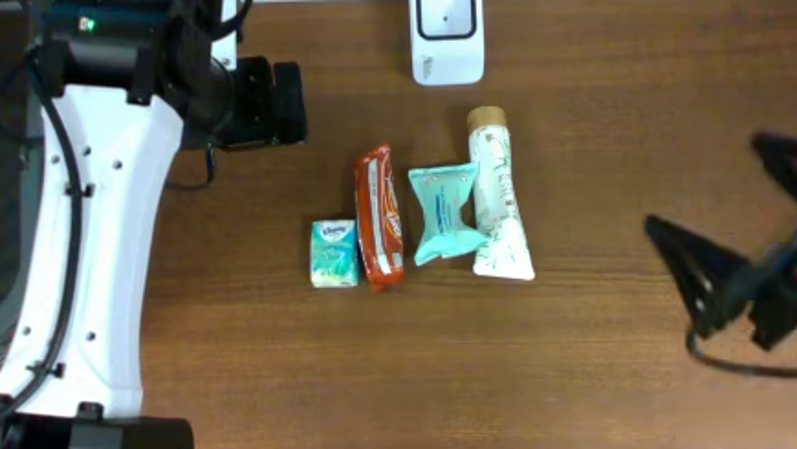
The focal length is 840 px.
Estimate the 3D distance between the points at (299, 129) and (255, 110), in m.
0.038
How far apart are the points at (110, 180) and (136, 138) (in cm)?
2.7
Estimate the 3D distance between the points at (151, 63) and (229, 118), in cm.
16.5
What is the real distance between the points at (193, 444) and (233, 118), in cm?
24.3
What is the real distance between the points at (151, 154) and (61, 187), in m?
0.050
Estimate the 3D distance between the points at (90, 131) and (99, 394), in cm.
14.1
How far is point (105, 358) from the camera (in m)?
0.435
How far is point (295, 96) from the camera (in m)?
0.664
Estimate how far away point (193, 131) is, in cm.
60.0
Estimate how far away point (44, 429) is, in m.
0.489
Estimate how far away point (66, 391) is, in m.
0.428
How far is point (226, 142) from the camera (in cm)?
64.2
